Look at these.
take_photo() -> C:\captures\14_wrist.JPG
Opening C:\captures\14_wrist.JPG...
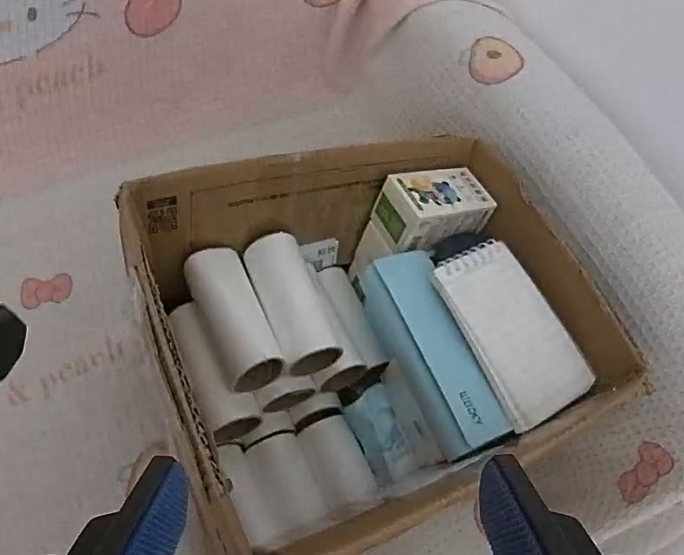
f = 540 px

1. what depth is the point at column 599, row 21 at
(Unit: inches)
about 20.8 in
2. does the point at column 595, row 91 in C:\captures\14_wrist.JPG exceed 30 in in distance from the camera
no
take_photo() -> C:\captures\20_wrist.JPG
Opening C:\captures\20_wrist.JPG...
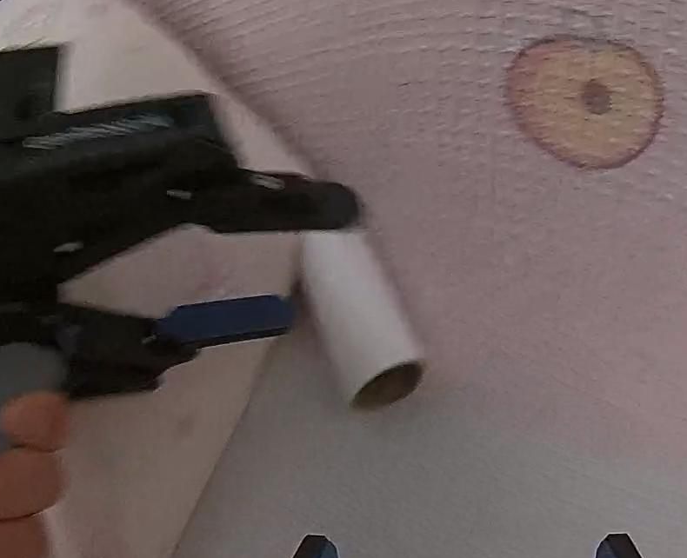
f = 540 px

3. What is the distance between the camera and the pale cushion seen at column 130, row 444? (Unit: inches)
about 9.6 in
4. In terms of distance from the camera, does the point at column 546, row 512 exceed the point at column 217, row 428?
no
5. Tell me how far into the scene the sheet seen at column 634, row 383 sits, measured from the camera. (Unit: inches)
about 9.1 in
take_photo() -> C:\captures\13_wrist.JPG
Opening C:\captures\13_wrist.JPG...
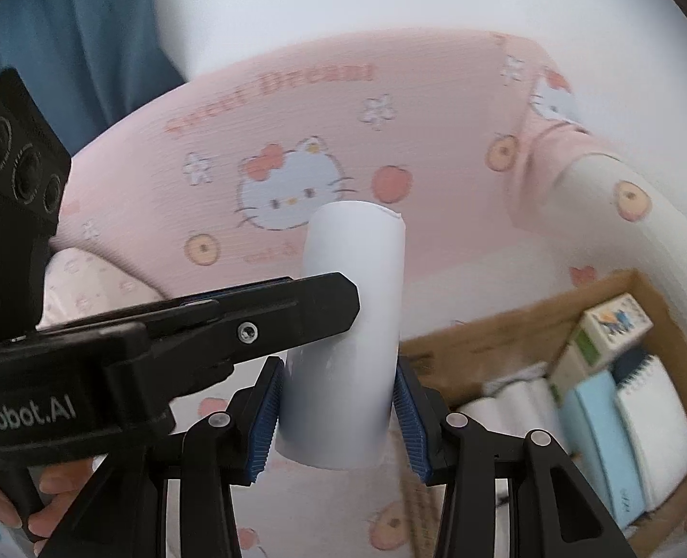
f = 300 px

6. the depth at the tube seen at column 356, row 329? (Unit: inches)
about 4.2 in
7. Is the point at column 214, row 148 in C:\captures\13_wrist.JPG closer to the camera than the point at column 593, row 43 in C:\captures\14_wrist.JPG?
yes
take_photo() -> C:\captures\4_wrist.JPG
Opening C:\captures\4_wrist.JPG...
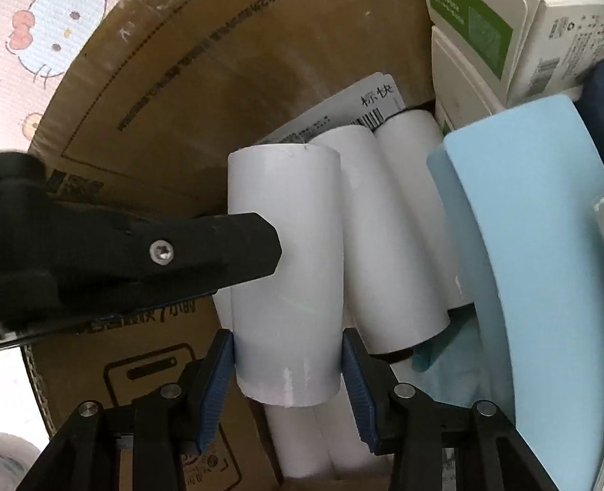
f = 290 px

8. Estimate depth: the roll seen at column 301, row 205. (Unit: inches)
about 4.2 in
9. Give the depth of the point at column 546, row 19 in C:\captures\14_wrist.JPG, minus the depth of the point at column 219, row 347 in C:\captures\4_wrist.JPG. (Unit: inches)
19.0 in
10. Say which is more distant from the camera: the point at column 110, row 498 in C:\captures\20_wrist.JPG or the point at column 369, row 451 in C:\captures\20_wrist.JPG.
the point at column 369, row 451 in C:\captures\20_wrist.JPG
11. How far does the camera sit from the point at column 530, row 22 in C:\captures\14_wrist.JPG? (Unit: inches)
about 23.6 in
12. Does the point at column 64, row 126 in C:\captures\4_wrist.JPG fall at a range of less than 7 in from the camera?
yes
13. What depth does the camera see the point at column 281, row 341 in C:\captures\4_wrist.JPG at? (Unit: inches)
about 4.1 in
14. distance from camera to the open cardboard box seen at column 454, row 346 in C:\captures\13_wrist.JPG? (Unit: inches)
about 8.9 in
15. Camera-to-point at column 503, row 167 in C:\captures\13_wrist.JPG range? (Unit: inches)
about 17.4 in
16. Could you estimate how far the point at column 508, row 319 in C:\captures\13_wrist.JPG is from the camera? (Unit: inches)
about 8.6 in
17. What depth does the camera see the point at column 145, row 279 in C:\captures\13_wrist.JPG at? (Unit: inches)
about 19.7 in
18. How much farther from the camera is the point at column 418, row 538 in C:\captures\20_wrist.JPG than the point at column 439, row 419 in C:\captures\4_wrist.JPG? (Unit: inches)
7.1 in
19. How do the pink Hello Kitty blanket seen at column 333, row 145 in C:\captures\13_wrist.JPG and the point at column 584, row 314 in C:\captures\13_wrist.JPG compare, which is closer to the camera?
the point at column 584, row 314 in C:\captures\13_wrist.JPG
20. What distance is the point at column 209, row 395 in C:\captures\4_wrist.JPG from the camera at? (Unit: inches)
about 3.0 in
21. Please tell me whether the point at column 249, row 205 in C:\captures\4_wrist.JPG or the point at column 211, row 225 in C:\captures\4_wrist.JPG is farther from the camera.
the point at column 249, row 205 in C:\captures\4_wrist.JPG
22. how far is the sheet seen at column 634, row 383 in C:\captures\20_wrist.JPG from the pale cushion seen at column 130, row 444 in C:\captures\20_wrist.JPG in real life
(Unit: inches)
about 10.0 in
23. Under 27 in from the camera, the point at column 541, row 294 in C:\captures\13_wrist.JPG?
yes
